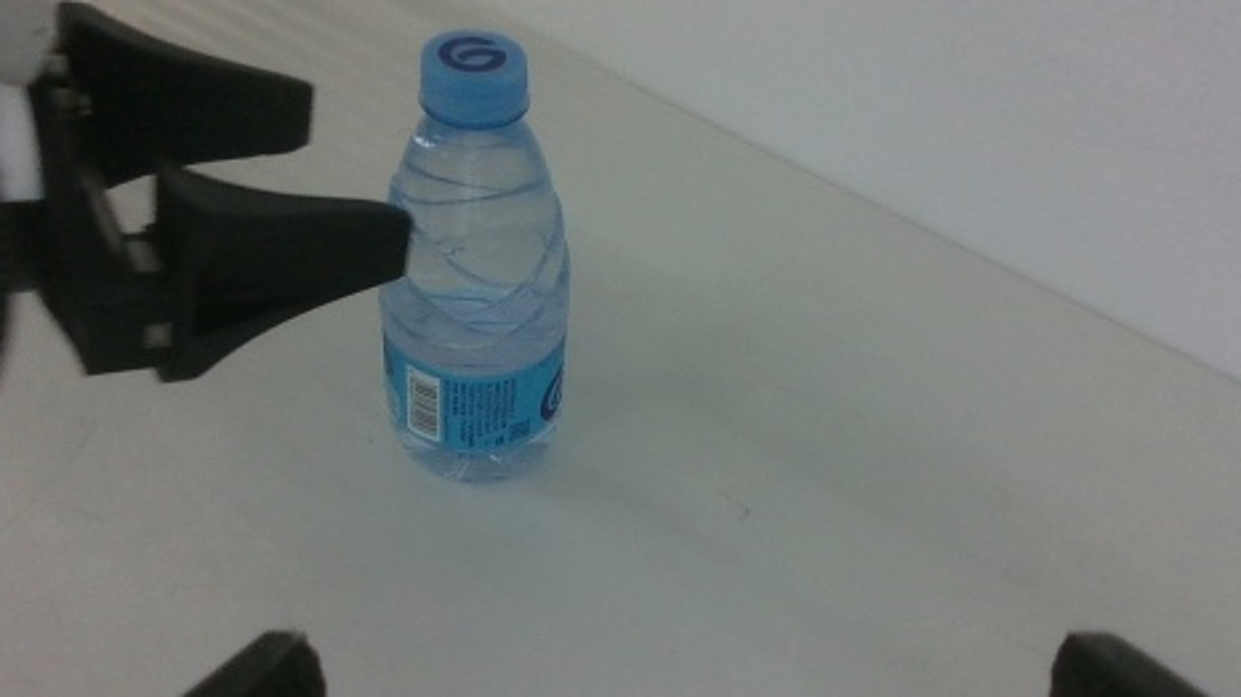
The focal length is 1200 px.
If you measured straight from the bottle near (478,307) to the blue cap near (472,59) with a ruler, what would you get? 0.080 m
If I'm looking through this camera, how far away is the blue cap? 0.347 m
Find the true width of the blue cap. 0.030 m
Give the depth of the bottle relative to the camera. 0.387 m
